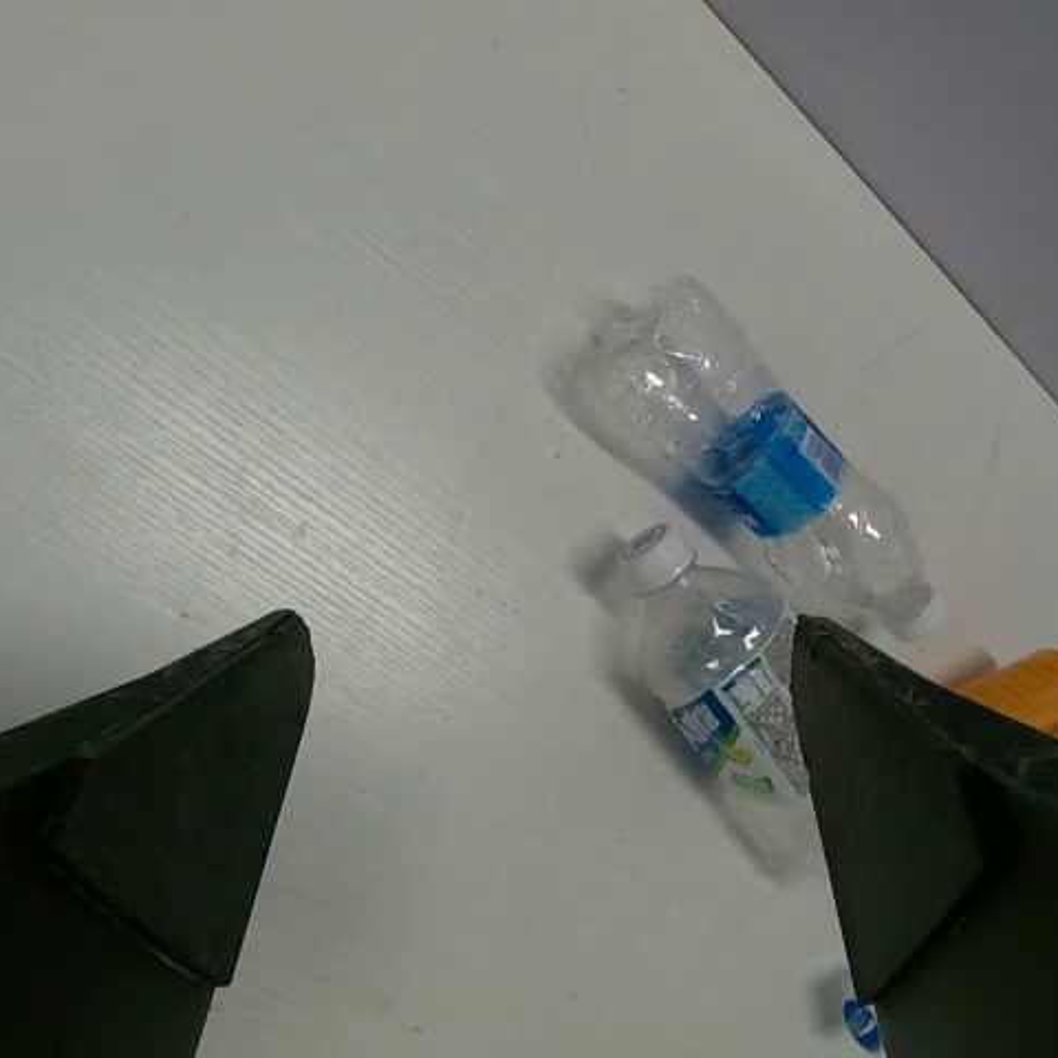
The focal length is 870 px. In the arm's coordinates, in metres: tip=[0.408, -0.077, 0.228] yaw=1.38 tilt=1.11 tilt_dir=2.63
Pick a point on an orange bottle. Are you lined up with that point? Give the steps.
Orange bottle: at (1052, 693)
Going straight down, the gripper lands at: (276, 643)
Gap right in the picture: about 0.387 m
Gap up in the picture: about -0.026 m
Picture right, in the arm's axes = (cos(yaw), sin(yaw)) = (cos(1.38), sin(1.38)) = (0.190, 0.982)
Picture up, in the arm's axes = (-sin(yaw), cos(yaw)) = (-0.982, 0.190)
Move = gap right * picture right + gap up * picture up = 0.387 * (0.190, 0.982) + (-0.026) * (-0.982, 0.190) = (0.099, 0.375) m
Target = tip + move = (0.408, -0.077) + (0.099, 0.375) = (0.507, 0.298) m
Distance to move = sqrt(0.099^2 + 0.375^2) = 0.388 m
Lined up (within 0.02 m)? 0.388 >= 0.02, so no
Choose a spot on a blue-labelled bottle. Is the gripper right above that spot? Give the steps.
Blue-labelled bottle: at (675, 369)
Going straight down, the gripper lands at: (276, 643)
Gap right in the picture: about 0.155 m
Gap up in the picture: about 0.121 m
Picture right, in the arm's axes = (cos(yaw), sin(yaw)) = (cos(1.38), sin(1.38)) = (0.190, 0.982)
Picture up, in the arm's axes = (-sin(yaw), cos(yaw)) = (-0.982, 0.190)
Move = gap right * picture right + gap up * picture up = 0.155 * (0.190, 0.982) + 0.121 * (-0.982, 0.190) = (-0.089, 0.175) m
Target = tip + move = (0.408, -0.077) + (-0.089, 0.175) = (0.319, 0.098) m
Distance to move = sqrt((-0.089)^2 + 0.175^2) = 0.196 m
Lined up (within 0.02 m)? 0.196 >= 0.02, so no
